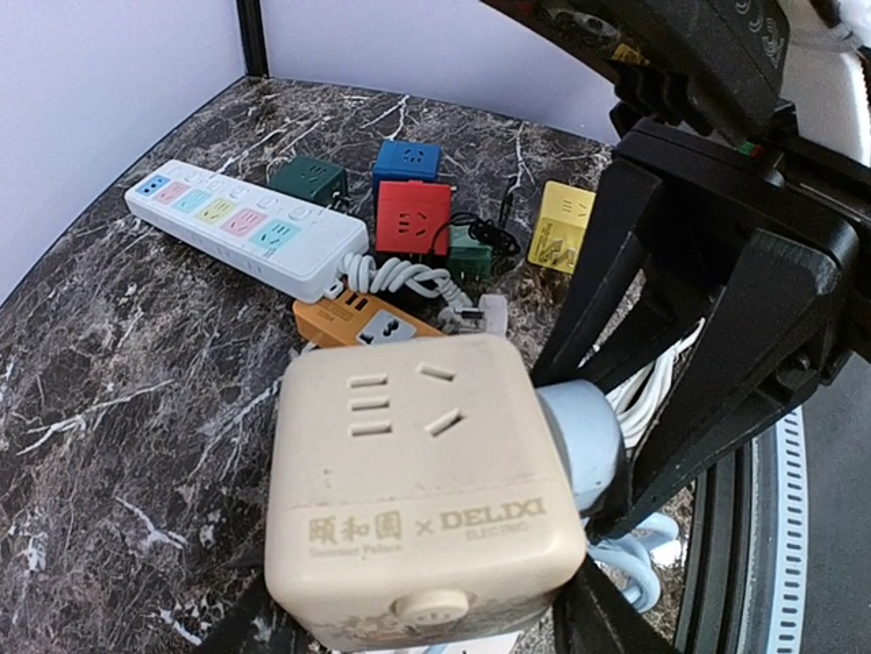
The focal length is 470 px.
**Question:** Compare the plug at (x=313, y=180) and the cream cube socket at (x=425, y=523): which is nearer the fingertips?
**Answer:** cream cube socket

